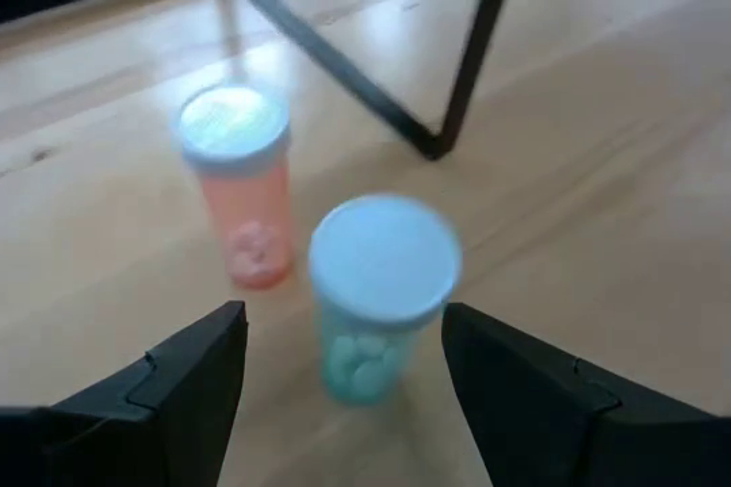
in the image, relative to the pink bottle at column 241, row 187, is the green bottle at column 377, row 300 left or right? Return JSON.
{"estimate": "right"}

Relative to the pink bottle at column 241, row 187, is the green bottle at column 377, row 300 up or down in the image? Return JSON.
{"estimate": "down"}

